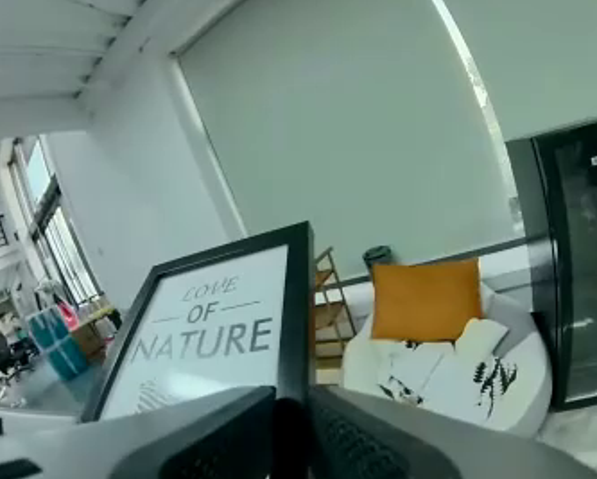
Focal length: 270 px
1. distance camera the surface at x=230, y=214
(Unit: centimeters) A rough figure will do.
Depth: 197cm.
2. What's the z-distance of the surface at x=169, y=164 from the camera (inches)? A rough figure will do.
About 75in.
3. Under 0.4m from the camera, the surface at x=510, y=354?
no
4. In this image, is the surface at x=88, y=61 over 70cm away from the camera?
yes
